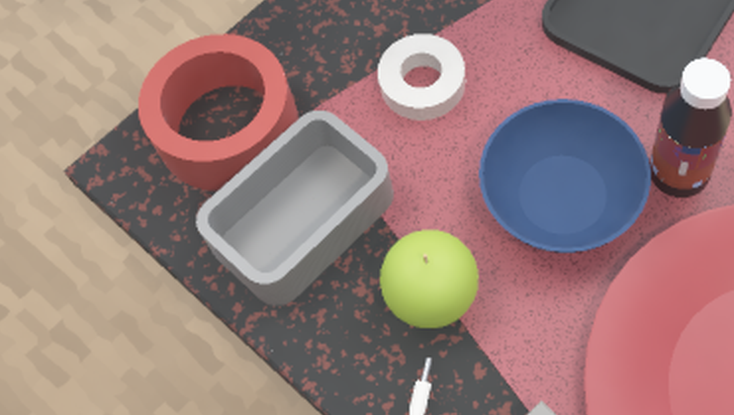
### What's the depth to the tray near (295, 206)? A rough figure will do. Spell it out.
Seventy-nine centimetres

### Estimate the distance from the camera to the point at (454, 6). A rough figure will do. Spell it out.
Eighty-six centimetres

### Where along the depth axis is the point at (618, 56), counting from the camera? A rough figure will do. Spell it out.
Eighty-two centimetres

